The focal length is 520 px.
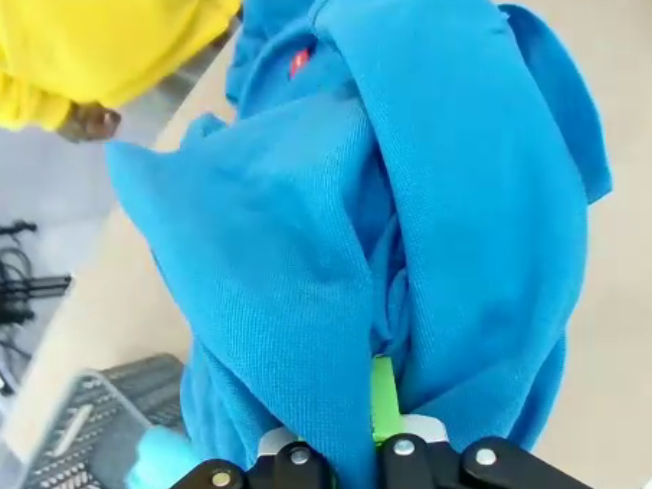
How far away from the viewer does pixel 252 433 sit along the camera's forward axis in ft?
0.39

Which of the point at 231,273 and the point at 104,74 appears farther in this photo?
the point at 104,74

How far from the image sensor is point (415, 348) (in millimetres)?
128

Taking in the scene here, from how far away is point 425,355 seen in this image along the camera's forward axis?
0.13 m

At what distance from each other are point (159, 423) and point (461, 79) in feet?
1.15

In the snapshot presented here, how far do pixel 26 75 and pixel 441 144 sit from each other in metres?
0.55

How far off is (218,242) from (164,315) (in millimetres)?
415

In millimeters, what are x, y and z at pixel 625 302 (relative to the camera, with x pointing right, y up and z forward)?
(268, -54, 413)

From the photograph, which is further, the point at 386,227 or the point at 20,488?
the point at 20,488

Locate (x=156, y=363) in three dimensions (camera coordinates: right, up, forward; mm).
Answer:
(-160, -111, 463)

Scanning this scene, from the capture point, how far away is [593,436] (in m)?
0.42

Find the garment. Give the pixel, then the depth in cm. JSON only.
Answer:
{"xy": [436, 177], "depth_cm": 12.5}

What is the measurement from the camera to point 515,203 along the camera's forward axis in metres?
0.13

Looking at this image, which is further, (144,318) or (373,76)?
(144,318)

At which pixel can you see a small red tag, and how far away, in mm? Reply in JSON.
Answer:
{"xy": [297, 62], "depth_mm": 378}

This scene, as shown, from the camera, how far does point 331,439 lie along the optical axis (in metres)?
0.11

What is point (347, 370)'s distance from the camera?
0.11 meters

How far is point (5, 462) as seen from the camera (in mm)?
1697

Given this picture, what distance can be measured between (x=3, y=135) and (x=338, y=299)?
76.26 inches
